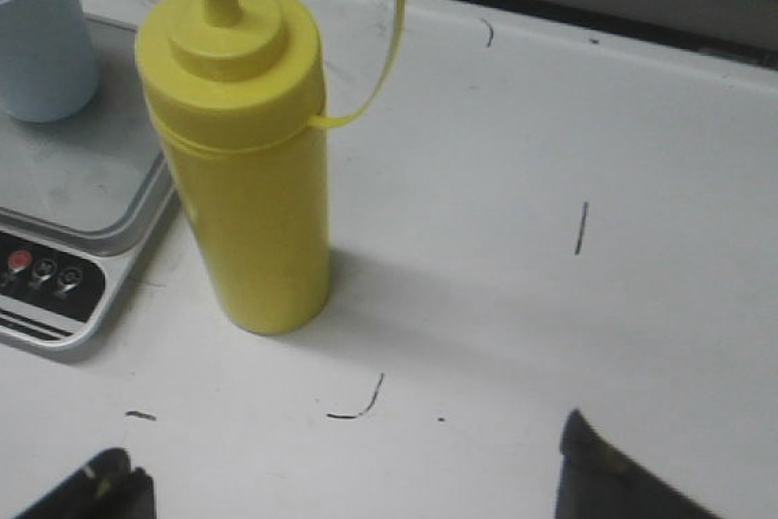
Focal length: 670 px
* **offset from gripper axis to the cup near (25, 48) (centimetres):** 14.8 to the left and 7.4 up
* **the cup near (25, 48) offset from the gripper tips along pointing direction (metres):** 0.234
